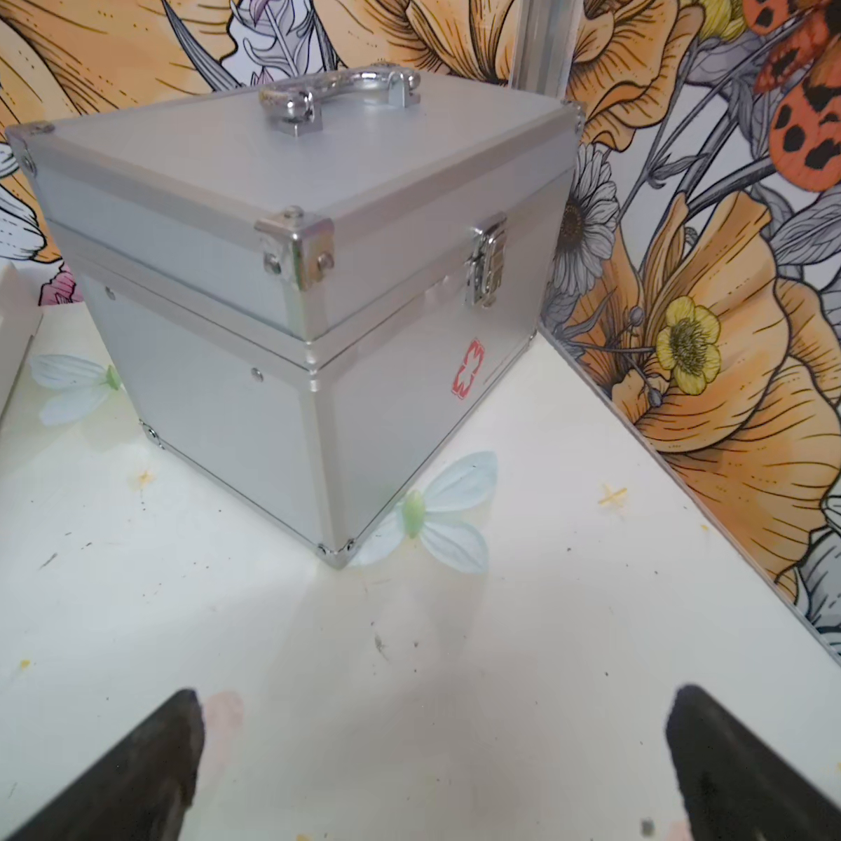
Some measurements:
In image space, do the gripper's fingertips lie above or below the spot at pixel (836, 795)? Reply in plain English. In the image, the gripper's fingertips are above the spot at pixel (836, 795).
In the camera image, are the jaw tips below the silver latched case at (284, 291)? Yes.
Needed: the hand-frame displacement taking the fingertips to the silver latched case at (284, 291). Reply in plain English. To land the fingertips on the silver latched case at (284, 291), translate the gripper 5.0 cm to the left, 6.0 cm up and 9.3 cm forward.
